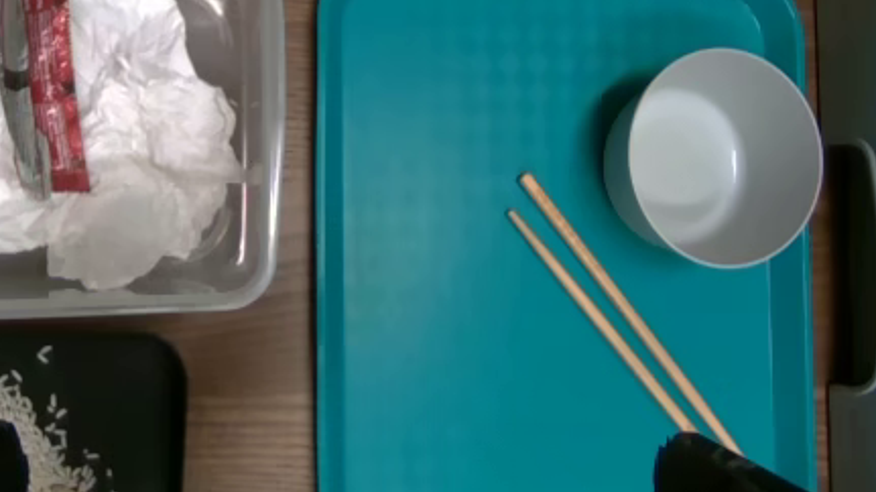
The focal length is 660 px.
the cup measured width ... 121 mm
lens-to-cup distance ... 407 mm
